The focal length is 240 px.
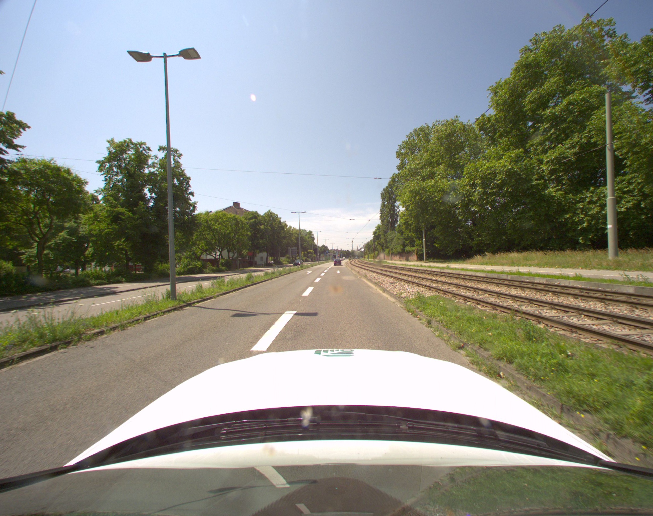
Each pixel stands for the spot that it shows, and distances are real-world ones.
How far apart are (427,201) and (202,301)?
1165 inches

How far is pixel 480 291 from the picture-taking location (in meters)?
9.18

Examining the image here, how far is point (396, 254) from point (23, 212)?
197ft

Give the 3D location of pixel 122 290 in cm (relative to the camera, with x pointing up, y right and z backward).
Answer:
(-209, -1302, -1523)

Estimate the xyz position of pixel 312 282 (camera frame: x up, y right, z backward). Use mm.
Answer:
(-1631, -1218, -15764)

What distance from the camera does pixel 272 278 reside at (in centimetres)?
1907

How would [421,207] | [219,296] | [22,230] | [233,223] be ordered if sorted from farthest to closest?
[233,223]
[421,207]
[22,230]
[219,296]

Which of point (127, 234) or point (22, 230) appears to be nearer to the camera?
point (22, 230)

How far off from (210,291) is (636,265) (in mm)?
20204

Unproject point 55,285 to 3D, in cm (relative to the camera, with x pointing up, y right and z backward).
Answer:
(-184, -1764, -1562)

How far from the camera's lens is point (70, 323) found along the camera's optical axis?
465cm

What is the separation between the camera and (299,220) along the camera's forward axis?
38.1 m

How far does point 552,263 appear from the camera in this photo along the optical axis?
16181mm

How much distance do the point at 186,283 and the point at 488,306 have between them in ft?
69.9

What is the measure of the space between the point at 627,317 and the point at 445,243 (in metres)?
33.8

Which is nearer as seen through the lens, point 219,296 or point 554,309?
point 554,309

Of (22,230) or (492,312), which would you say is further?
(22,230)

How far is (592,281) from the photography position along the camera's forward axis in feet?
29.5

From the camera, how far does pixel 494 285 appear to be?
10.4 m

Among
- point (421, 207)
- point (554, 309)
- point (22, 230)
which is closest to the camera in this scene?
point (554, 309)

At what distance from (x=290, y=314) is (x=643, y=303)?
8442 mm

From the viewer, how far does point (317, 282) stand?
1549 centimetres

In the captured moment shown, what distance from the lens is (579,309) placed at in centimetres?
563
